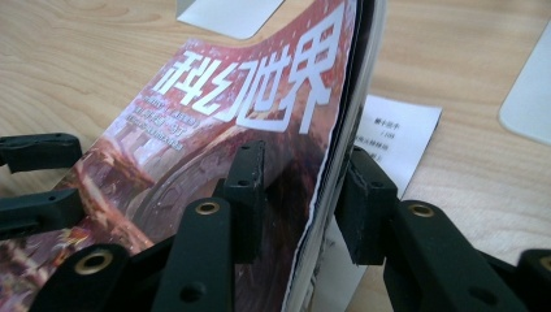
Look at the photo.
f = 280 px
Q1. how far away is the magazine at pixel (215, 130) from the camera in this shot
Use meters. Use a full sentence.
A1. The depth of the magazine at pixel (215, 130) is 0.166 meters.

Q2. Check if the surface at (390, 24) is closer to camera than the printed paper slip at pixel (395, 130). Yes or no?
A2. no

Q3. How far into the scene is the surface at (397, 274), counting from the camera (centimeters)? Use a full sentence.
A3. The distance between the lens and the surface at (397, 274) is 6.8 centimeters.

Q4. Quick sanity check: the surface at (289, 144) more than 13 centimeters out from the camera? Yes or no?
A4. no

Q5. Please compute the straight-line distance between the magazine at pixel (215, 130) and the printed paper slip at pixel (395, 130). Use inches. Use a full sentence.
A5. From the magazine at pixel (215, 130) to the printed paper slip at pixel (395, 130) it is 3.9 inches.

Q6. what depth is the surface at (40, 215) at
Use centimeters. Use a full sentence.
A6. Looking through the camera, the surface at (40, 215) is about 14.8 centimeters away.

